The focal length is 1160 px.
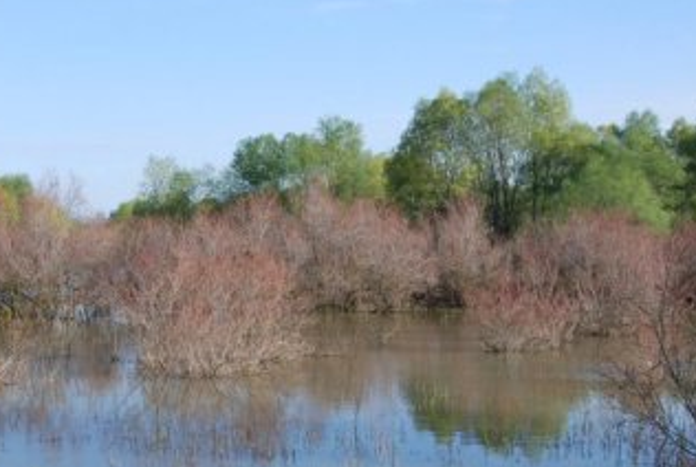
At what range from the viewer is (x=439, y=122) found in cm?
5443

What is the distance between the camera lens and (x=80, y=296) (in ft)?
115

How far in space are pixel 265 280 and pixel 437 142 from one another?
3148cm

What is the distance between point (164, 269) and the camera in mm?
25505

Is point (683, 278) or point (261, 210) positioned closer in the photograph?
point (683, 278)

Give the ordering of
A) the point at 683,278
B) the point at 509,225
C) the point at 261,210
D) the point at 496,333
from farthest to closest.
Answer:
the point at 509,225, the point at 261,210, the point at 683,278, the point at 496,333

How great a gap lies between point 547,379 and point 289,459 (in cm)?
828

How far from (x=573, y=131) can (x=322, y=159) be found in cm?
1375

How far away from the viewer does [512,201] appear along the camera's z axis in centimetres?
5399

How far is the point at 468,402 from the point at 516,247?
66.5 feet

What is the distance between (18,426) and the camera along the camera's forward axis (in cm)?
1588

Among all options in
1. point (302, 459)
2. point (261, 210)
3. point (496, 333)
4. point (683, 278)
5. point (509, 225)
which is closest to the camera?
point (302, 459)

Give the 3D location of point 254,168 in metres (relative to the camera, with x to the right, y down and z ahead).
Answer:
(-5.02, -3.48, 62.29)

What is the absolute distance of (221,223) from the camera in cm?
3726

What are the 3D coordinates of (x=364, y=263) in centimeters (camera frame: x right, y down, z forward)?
(50, 93, 3621)

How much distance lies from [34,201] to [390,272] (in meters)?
11.6

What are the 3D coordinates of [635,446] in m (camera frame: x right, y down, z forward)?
(3.06, 2.28, 12.60)

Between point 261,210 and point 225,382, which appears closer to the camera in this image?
point 225,382

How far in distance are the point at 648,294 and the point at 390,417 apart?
11.6 metres

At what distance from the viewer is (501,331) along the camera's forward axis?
81.8ft

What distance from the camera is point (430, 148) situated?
54476mm

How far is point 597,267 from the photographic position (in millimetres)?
32767

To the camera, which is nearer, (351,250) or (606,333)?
(606,333)
